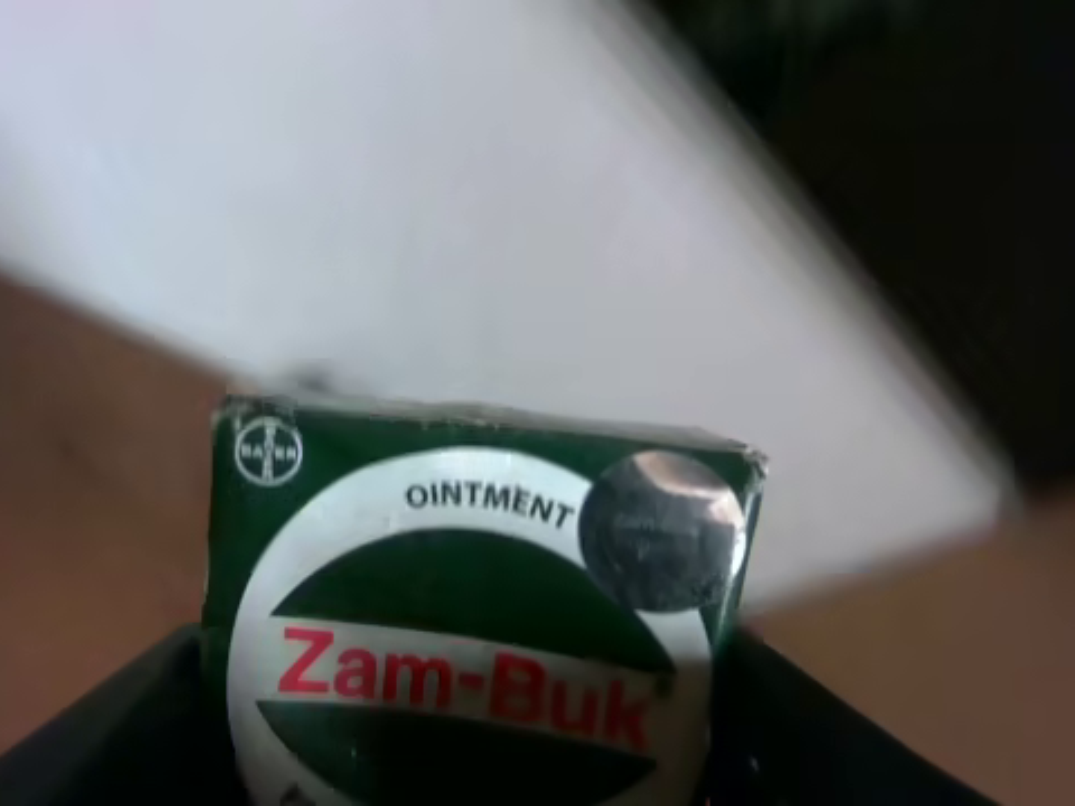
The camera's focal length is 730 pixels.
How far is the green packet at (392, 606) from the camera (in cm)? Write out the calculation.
Actual span ≈ 5.8 cm
Edge pixels: (208, 596), (733, 625)
Span in pixels = √((733 − 208)² + (625 − 596)²) = 526 px
Depth = focal length × actual span / span in pixels = 730 × 5.8 / 526 = 8.0 cm
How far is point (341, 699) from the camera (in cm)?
7.9
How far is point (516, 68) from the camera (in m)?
0.39
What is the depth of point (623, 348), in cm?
58.2
